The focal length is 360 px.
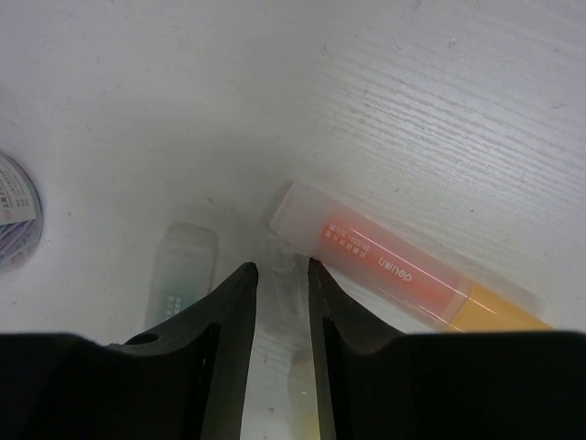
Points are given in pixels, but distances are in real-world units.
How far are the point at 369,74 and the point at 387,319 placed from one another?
9.8 centimetres

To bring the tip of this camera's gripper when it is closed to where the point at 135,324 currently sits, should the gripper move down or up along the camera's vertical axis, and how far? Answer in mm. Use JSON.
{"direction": "down", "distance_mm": 27}

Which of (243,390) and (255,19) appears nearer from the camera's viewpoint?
(243,390)

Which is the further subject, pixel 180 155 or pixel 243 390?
pixel 180 155

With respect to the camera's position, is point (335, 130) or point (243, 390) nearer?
point (243, 390)

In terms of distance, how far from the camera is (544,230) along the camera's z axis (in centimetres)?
13.9

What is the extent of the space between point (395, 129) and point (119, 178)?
11.4cm

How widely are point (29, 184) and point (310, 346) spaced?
0.456 feet

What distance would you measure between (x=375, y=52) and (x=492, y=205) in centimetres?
7.4

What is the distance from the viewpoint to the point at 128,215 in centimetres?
15.4

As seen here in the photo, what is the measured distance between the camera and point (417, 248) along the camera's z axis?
14.3 cm

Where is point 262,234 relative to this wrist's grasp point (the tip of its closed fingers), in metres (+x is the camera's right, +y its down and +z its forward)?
(-0.008, -0.014, 0.001)

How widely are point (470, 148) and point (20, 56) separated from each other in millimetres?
184

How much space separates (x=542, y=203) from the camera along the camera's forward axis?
13.8 centimetres

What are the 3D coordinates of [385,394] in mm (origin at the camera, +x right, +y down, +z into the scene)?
(9, 17, 36)

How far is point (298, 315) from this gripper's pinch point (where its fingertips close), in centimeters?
2.2

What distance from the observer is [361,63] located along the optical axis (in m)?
0.14

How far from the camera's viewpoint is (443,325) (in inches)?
5.30

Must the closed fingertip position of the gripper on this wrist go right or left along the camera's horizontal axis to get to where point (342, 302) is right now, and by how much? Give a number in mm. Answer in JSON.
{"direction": "right", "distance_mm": 18}

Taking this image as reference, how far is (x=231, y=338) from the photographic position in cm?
9.0

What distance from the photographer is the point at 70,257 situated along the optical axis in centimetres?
15.9

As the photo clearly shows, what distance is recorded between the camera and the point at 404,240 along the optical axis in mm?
143

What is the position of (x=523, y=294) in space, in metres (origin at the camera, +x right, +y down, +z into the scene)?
(0.092, 0.029, 0.144)

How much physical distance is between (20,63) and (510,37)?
0.19m

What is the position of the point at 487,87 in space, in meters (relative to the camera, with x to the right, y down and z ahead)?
(0.072, -0.050, 0.133)
